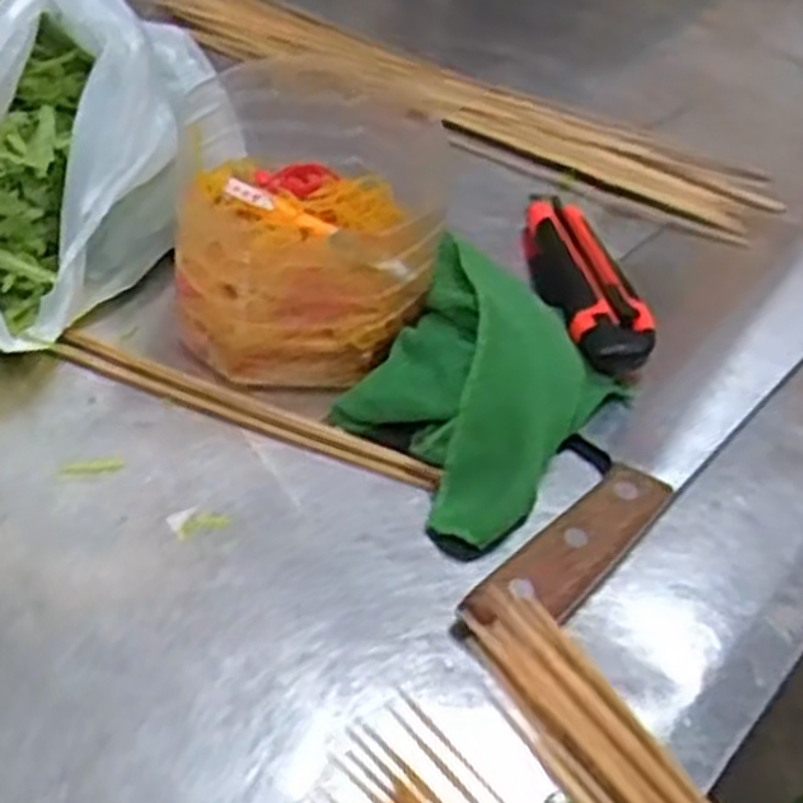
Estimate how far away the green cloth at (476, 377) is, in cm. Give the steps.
Endpoints: (574, 344), (426, 532)
Actual size ≈ 11.2 cm
Size in the image = √((574 - 426)² + (532 - 344)²) = 239 px
Focal length ≈ 1120 px
Depth = focal length × actual size / size in the image = 1120 × 11.2 / 239 = 52.5 cm
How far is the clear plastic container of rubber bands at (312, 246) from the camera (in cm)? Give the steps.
Endpoints: (310, 65), (310, 390)
Actual size ≈ 16.9 cm
Size in the image = 390 - 65 = 325 px
Depth = focal length × actual size / size in the image = 1120 × 16.9 / 325 = 58.2 cm
